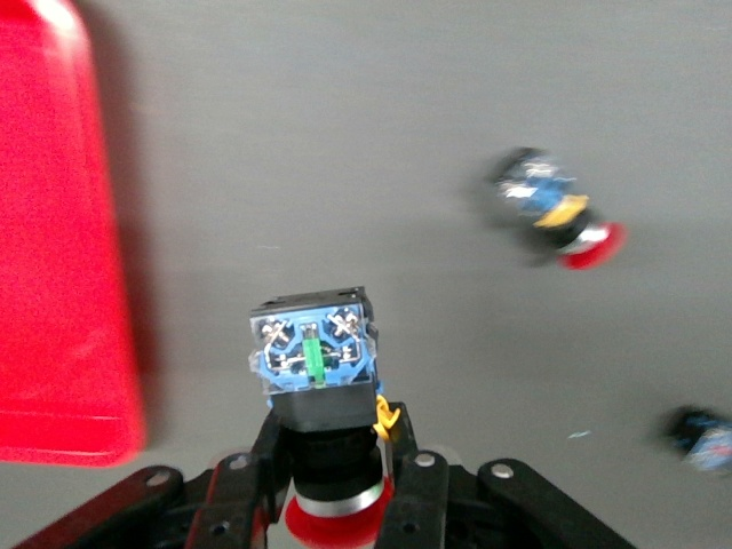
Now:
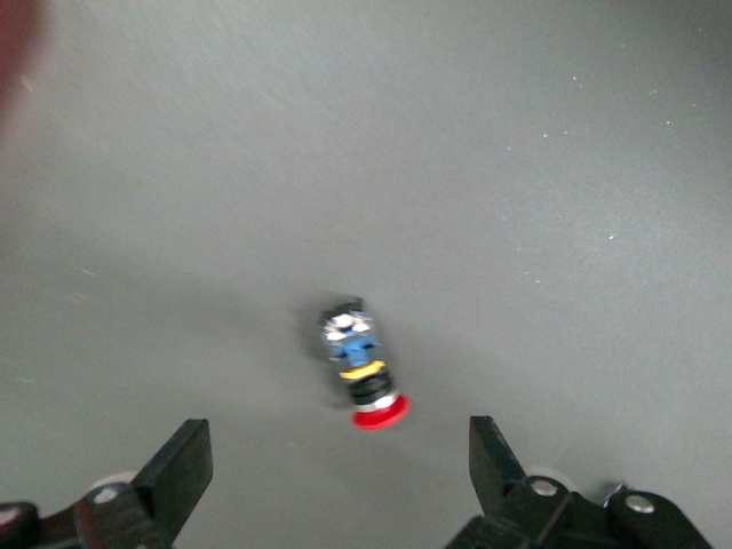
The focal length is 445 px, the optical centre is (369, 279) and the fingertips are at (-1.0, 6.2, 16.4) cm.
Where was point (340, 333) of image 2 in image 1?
[519, 184]
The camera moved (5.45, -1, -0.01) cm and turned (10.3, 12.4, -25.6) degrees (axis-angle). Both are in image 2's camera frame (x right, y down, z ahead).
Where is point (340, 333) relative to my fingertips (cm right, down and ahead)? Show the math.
Same point in image 1: (519, 184)
Lens distortion: small
Corrected for the turn = (519, 184) rotated by (-10.3, -12.4, 25.6) degrees = (427, 315)
Parallax in x = 427 - 340 = 87 px
Pixels from centre = 427 - 369 = 58 px
Depth = (focal length * move right - pixels from centre * move ahead) / parallax = (445 * 5.45 - 58 * (-0.01)) / 87 = (2425.25 - (-0.58)) / 87 = 2425.83 / 87 = 27.9 cm
Right of the camera = (x - centre x) * depth / focal length = (340 - 369) * 27.9 / 445 = -1.8 cm
Down from the camera = (y - centre y) * depth / focal length = (333 - 279) * 27.9 / 445 = 3.4 cm
Offset = (right, down, depth) - fingertips = (-1.8, 3.4, 27.9) - (-1.0, 6.2, 16.4) = (-0.8, -2.8, 11.5) cm
If I closed now, would that point be between the fingertips? no
